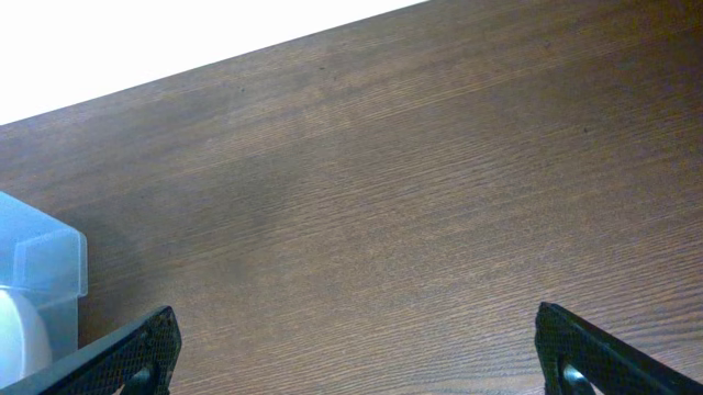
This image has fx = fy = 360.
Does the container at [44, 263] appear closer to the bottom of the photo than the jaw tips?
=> no
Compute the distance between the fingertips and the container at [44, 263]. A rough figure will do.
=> roughly 40 cm
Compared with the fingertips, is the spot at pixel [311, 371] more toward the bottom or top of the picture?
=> bottom
